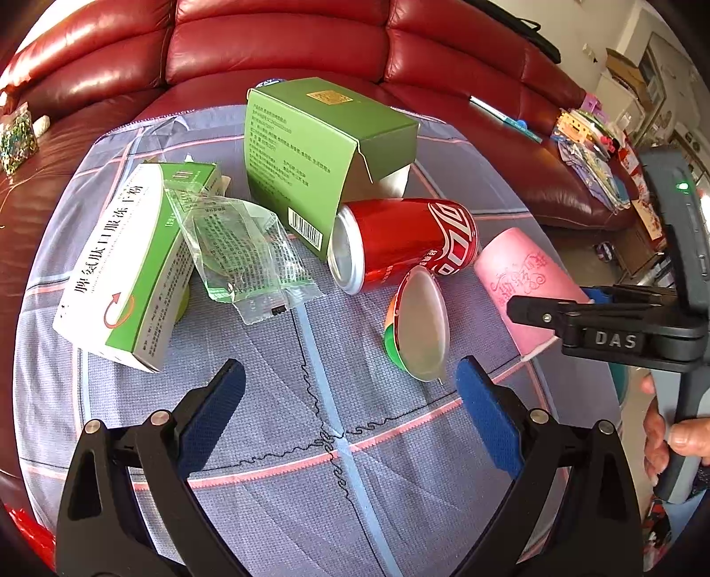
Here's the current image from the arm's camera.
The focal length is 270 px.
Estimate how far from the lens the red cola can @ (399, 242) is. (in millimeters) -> 147
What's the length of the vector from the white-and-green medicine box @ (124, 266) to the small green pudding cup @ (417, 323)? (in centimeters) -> 17
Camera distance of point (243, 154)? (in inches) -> 9
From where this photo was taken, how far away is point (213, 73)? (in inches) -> 20
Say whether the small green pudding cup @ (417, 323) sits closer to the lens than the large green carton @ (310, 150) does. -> No
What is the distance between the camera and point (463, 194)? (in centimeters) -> 28
